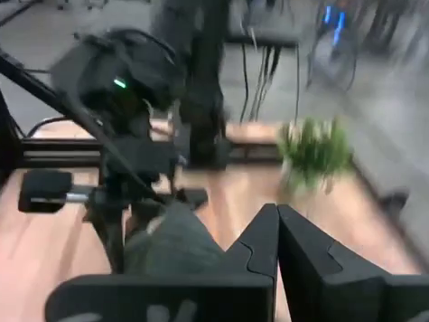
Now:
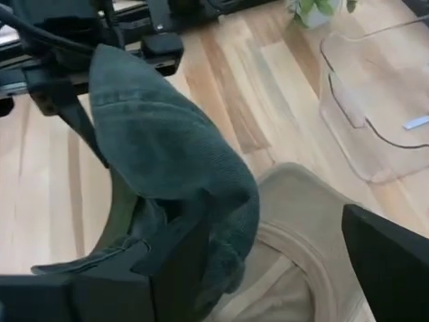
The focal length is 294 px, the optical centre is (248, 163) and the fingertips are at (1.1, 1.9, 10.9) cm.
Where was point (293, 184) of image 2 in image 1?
out of view
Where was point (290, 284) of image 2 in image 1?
out of view
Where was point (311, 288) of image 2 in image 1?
out of view
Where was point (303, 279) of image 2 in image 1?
out of view
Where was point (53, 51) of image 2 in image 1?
[123, 183]
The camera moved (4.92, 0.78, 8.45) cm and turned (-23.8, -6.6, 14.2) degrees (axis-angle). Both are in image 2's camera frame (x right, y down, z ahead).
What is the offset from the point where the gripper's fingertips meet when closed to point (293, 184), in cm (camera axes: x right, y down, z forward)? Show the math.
In image 1: out of view, so can't triangulate
Depth ≈ 37.1 cm
Right of the camera = (x - centre x) * depth / focal length = (293 - 248) * 37.1 / 294 = 5.7 cm
Down from the camera = (y - centre y) * depth / focal length = (184 - 163) * 37.1 / 294 = 2.6 cm
From the fingertips = (right, down, depth) - fingertips = (5.7, 2.6, 37.1) - (1.1, 1.9, 10.9) = (4.6, 0.7, 26.2) cm
If I closed now, would that point be between the fingertips? no
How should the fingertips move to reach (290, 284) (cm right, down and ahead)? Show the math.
In image 1: out of view, so can't triangulate
Depth ≈ 31.9 cm
Right of the camera = (x - centre x) * depth / focal length = (290 - 248) * 31.9 / 294 = 4.6 cm
Down from the camera = (y - centre y) * depth / focal length = (284 - 163) * 31.9 / 294 = 13.1 cm
From the fingertips = (right, down, depth) - fingertips = (4.6, 13.1, 31.9) - (1.1, 1.9, 10.9) = (3.5, 11.2, 21.0) cm
If I closed now, would that point be between the fingertips? no
